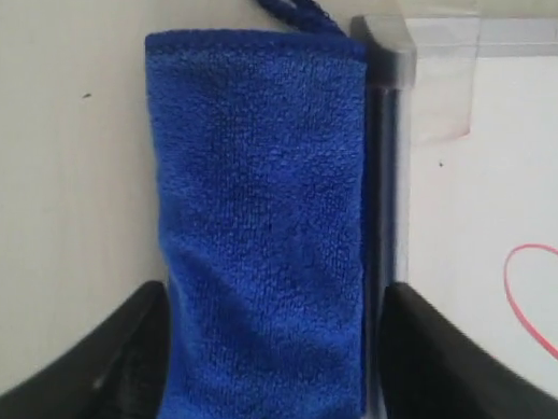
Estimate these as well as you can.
**Depth reading at the spot at <199, 378>? [m] Use a full sentence.**
From the lens, the spot at <199, 378> is about 0.157 metres away.

**I want to know how far the spot at <114, 152> is from the camera. [m] Use a full sentence.**
The scene depth at the spot at <114, 152> is 0.169 metres.

**how far is the spot at <167, 32> from the spot at <349, 128> in real life
[m] Use a full sentence.**
Taking depth into account, the spot at <349, 128> and the spot at <167, 32> are 0.056 metres apart.

**0.07 metres — is the spot at <167, 32> closer than that to the camera? Answer yes or no.**
No.

**How far away from the viewer does the spot at <317, 256> sit? [m] Use a full sentence.**
From the lens, the spot at <317, 256> is about 0.156 metres away.

**Along the viewing direction, how far away is the spot at <349, 128>? [m] Use a full sentence.**
The scene depth at the spot at <349, 128> is 0.150 metres.

